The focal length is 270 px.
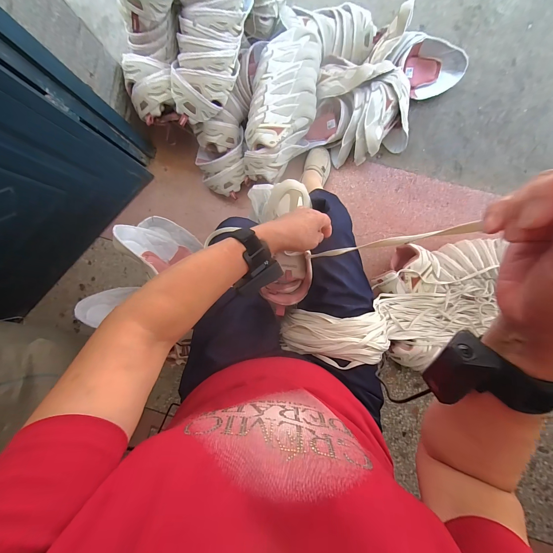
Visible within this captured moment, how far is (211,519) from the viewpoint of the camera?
0.540 ft

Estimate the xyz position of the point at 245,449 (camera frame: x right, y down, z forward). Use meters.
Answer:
(-0.024, 0.132, 0.204)

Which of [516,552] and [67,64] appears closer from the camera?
[516,552]

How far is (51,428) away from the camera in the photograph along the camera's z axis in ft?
0.601

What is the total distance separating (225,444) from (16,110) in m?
0.743

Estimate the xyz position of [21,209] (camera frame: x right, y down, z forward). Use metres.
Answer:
(-0.646, -0.170, 0.676)

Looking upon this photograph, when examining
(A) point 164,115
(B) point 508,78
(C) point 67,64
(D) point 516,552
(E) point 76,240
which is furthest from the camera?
(B) point 508,78

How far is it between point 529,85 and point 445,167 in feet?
1.632

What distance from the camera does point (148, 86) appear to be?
2.392 feet

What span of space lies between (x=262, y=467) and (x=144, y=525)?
3.06 inches

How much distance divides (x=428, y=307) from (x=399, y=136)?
57.6 centimetres

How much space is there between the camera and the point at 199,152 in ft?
2.918

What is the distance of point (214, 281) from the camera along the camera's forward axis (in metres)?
0.306

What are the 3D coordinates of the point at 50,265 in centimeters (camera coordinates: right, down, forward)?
(-74.5, -3.7, 87.9)

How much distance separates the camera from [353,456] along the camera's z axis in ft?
0.705

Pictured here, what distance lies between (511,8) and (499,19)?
95 mm

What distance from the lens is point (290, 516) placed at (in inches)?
6.90

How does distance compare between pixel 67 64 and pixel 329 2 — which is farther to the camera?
pixel 329 2

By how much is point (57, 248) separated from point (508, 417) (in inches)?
43.49

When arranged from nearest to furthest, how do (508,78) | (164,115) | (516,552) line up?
(516,552)
(164,115)
(508,78)

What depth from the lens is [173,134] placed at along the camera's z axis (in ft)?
3.157

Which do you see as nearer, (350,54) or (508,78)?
(350,54)

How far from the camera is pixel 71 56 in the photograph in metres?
0.643
